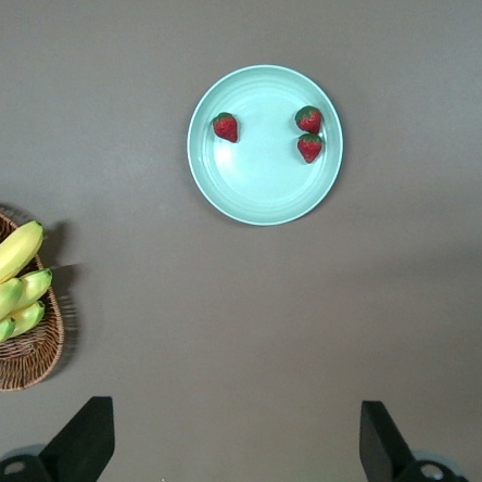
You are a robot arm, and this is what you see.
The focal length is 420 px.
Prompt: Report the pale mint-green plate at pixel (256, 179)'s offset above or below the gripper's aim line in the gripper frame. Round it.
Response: Up: 14 cm

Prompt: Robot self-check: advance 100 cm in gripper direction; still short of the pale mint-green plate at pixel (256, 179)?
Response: No

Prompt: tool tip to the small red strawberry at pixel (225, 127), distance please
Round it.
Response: 43 cm

